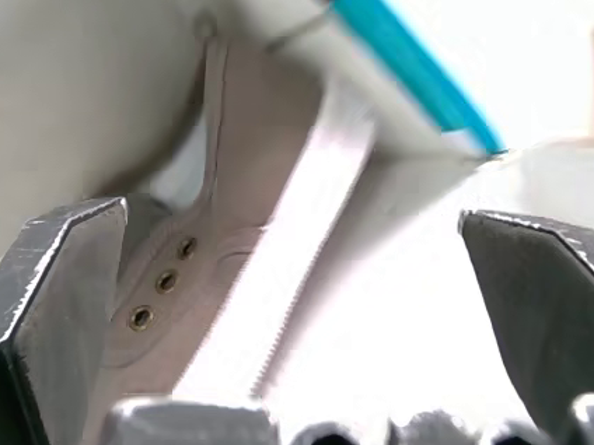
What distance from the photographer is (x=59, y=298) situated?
0.068 meters

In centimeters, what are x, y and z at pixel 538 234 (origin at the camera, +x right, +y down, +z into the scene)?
(3.5, 0.2, 8.3)

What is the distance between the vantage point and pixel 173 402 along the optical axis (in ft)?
0.177

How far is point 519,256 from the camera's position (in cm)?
8.8

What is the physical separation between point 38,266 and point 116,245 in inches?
1.14

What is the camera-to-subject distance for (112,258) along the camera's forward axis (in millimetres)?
92

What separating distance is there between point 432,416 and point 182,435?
2.6cm

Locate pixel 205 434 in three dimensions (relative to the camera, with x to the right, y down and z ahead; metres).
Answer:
(-0.008, 0.020, 0.052)

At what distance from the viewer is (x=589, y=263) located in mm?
74

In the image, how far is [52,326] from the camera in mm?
65

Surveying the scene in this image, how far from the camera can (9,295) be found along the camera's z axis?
6.2 centimetres

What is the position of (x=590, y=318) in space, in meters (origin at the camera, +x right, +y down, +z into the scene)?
(0.037, 0.012, 0.073)

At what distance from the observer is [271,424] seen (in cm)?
5.5

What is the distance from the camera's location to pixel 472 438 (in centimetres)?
5.8
